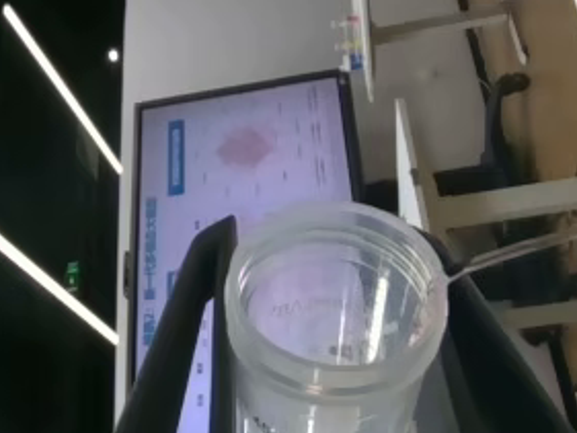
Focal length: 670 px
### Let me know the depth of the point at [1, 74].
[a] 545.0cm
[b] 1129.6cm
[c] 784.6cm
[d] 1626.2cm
a

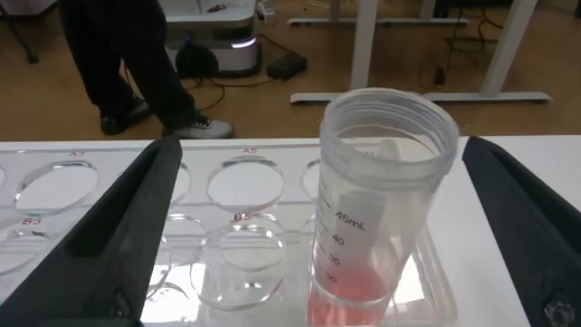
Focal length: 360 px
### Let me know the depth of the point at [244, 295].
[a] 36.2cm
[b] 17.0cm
b

